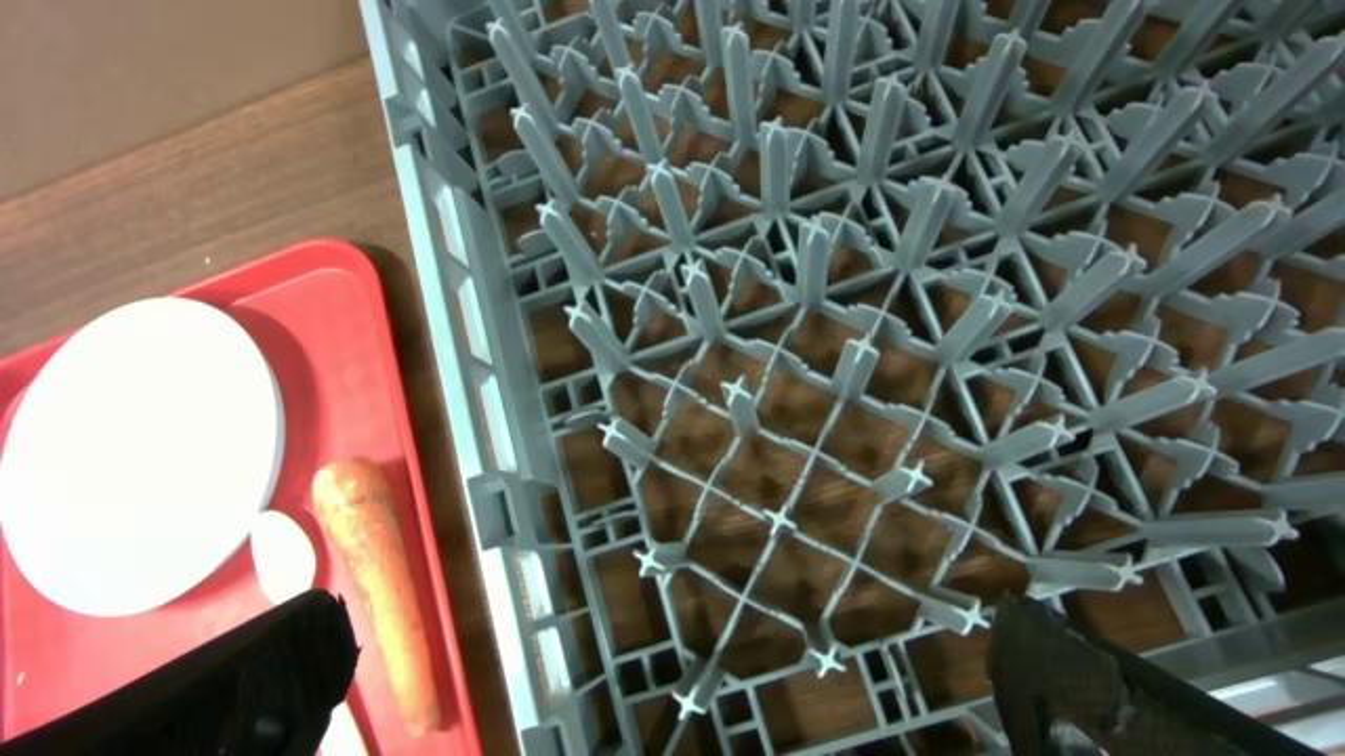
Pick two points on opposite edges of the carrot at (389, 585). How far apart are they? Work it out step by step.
Physical size ≈ 13.2 cm
Endpoints: (337, 463), (439, 703)
Size in pixels = √((439 − 337)² + (703 − 463)²) = 261 px
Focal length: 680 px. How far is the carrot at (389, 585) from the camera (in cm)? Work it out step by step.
Distance from the camera = focal length × physical size ÷ size in pixels = 680 × 13.2 ÷ 261 = 34.4 cm
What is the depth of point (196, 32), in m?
0.41
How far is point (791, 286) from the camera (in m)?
0.35
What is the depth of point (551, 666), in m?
0.27
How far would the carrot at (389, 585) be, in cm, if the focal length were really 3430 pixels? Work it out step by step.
Distance from the camera = focal length × physical size ÷ size in pixels = 3430 × 13.2 ÷ 261 = 173.5 cm
